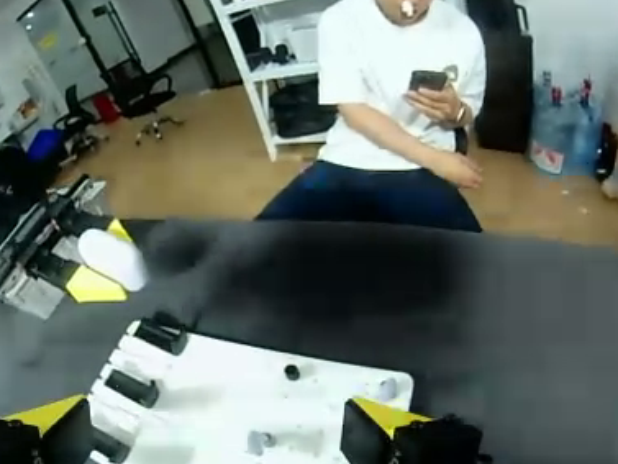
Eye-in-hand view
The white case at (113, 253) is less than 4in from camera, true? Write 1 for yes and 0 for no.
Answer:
0
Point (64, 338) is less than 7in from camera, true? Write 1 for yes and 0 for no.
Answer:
0
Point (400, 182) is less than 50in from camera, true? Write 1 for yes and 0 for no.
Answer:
1
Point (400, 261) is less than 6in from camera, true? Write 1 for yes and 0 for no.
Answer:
0
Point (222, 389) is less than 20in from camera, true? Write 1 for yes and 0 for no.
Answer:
1
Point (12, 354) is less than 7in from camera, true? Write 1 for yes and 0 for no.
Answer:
0
